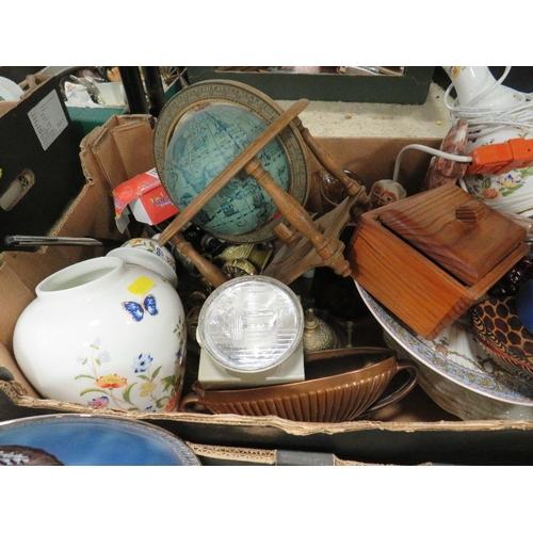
**Before I go further, how long is the fluted copper mould located at <319, 391>?**
27.5 centimeters

**I'm about to grab the globe on wooden stand located at <247, 178>. How wide is it?**
23.2 centimeters

**Estimate the wooden globe stand located at <300, 223>'s real width, not how big it looks in the image.**
22.6 centimeters

**Determine whether the wooden storage box located at <434, 255> is narrower than 40 centimeters. Write 1 for yes and 0 for no.**
1

**How far are the wooden storage box located at <434, 255> and the globe on wooden stand located at <247, 178> from each other?**
23.4 centimeters

